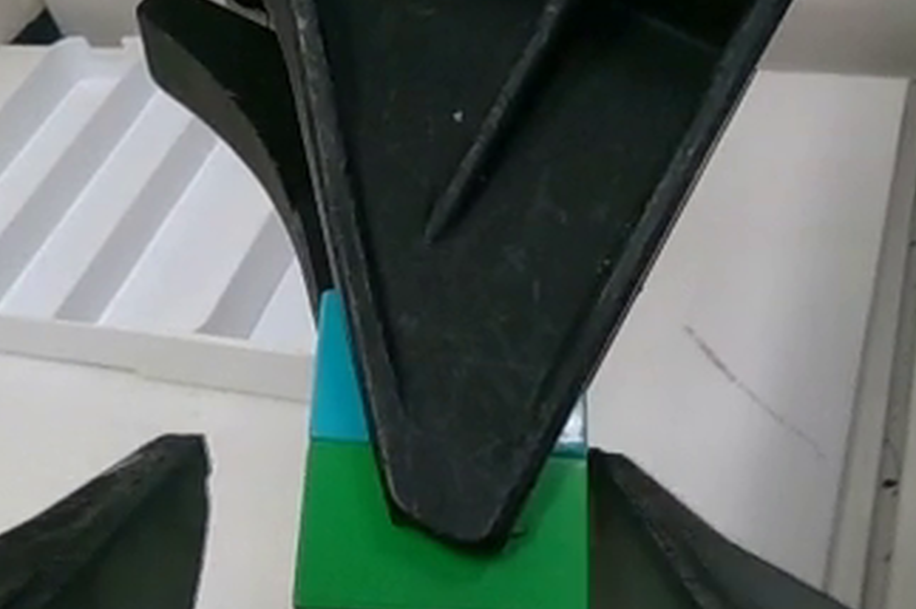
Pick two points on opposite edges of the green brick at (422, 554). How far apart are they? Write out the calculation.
Physical size ≈ 3.1 cm
Endpoints: (297, 547), (586, 565)
Apparent size = √((586 - 297)² + (565 - 547)²) = 290 px
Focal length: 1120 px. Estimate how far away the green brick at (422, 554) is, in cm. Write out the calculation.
Depth = focal length · physical size / apparent size = 1120 · 3.1 / 290 = 12.0 cm
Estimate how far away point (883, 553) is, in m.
0.473
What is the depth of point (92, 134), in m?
0.759
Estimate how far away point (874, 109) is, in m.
0.640
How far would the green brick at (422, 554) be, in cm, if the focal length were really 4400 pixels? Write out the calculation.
Depth = focal length · physical size / apparent size = 4400 · 3.1 / 290 = 47.0 cm
